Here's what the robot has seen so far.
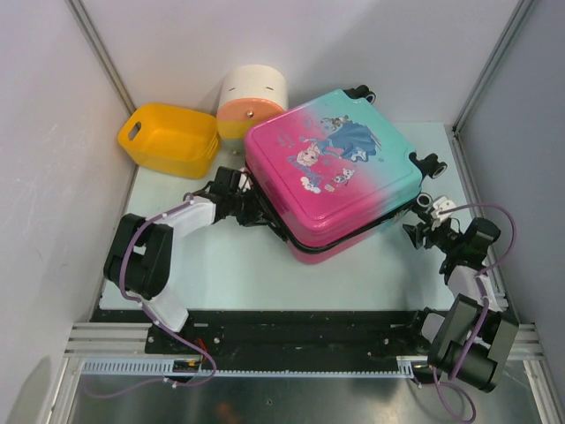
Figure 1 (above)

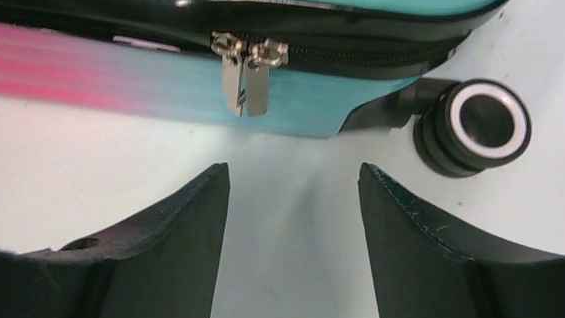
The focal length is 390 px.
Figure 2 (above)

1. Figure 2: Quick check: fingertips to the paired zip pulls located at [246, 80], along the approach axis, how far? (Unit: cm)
3.6 cm
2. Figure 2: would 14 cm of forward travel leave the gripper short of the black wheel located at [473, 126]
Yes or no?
no
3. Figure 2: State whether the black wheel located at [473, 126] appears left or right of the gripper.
right
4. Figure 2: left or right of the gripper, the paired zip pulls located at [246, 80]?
left
